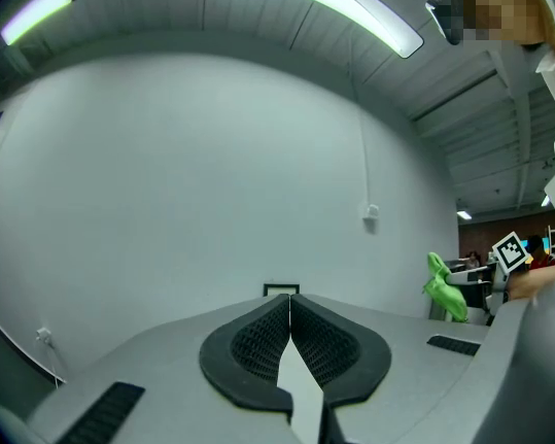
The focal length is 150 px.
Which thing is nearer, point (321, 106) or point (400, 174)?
point (321, 106)

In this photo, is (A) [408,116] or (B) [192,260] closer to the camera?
(B) [192,260]

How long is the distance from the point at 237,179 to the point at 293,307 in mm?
585

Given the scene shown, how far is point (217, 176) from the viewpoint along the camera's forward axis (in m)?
0.588

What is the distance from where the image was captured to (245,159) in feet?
2.052

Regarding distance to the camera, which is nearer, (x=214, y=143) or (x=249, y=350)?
(x=249, y=350)

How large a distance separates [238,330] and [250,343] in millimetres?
13

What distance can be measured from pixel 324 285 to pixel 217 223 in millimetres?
532

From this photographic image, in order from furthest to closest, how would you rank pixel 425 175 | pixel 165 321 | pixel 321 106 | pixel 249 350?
pixel 425 175, pixel 321 106, pixel 165 321, pixel 249 350

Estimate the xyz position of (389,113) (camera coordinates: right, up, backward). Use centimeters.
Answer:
(99.3, 97.1, -102.3)

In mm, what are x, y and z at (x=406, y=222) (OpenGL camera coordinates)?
(888, -4, -886)

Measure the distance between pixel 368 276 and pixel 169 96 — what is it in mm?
1363

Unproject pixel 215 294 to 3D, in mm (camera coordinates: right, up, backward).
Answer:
(-232, -270, -537)

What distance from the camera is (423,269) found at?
0.909 metres

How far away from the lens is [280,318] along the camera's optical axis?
0.092 metres

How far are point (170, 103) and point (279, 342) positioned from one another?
929 mm

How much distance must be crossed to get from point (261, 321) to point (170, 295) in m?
0.608

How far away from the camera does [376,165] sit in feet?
2.799

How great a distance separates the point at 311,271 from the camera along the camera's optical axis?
65.2 centimetres

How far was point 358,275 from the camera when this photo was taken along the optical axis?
718 millimetres

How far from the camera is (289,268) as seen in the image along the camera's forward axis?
2.064 feet

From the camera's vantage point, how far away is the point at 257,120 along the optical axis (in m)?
0.658

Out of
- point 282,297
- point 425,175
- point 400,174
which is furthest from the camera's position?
point 425,175
